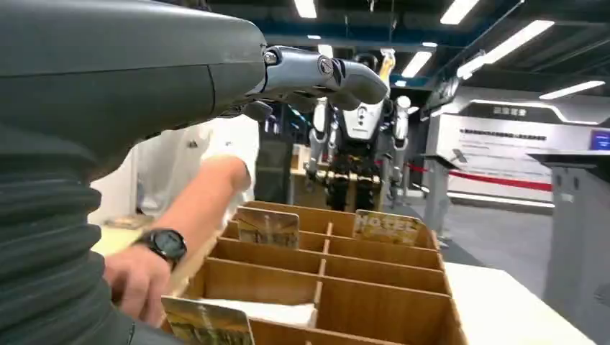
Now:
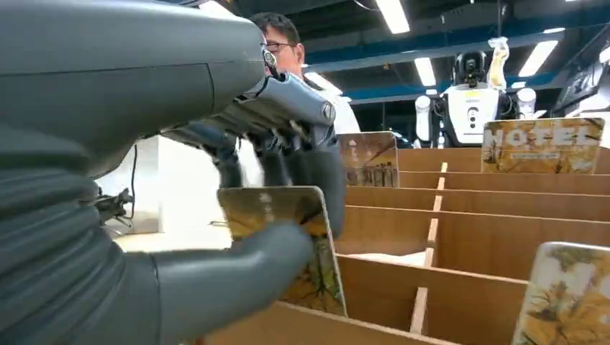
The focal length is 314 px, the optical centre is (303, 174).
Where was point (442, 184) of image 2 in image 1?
[326, 245]
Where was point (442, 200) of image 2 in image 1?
[326, 263]
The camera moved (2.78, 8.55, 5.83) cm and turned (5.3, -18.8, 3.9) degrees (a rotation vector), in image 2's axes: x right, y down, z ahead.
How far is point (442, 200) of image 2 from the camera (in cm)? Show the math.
Match in image 1: (326, 263)
Lens distortion: small
Without the rotation = (326, 263) rotated by (-5.3, 18.8, -3.9) degrees = (447, 299)
Disparity in y = 299 - 200 = 99 px
Pixels from centre = 299 - 174 = 125 px
Depth = (focal length * move down - pixels from centre * move ahead) / disparity = (314 * 8.55 - 125 * 5.83) / 99 = (2684.7 - 728.75) / 99 = 1955.95 / 99 = 19.8 cm
